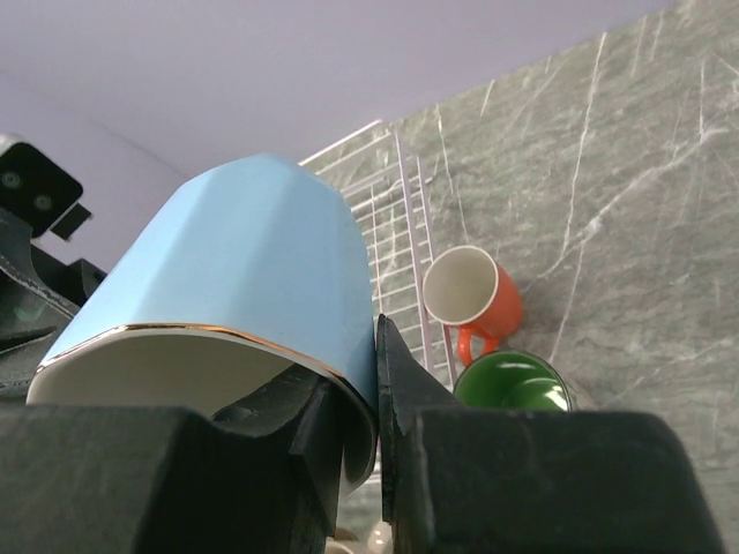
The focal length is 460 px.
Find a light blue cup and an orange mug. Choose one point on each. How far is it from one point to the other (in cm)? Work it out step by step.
Light blue cup: pixel (243, 283), depth: about 10.5 cm
Orange mug: pixel (470, 293), depth: about 49.0 cm
Gap across the image: about 13.2 cm
Depth gap = 49.0 - 10.5 = 38.5 cm
Distance = sqrt(gap across the image^2 + depth gap^2) = sqrt(13.2^2 + 38.5^2) = 40.7 cm
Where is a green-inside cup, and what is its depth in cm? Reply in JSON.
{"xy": [512, 380], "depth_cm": 44.1}
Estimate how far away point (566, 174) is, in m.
0.534
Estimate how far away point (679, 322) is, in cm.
41.3
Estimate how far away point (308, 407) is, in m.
0.081
